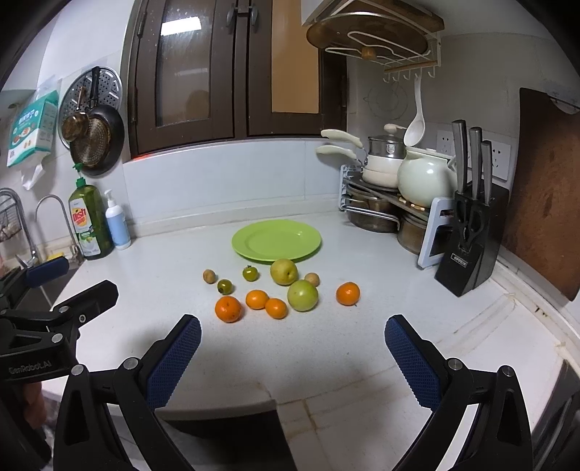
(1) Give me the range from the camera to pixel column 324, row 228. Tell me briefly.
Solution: About 25.9 inches.
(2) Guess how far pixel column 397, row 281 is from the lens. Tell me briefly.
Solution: 16.7 inches from the camera.
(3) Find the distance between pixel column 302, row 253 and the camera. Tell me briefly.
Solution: Roughly 19.5 inches.
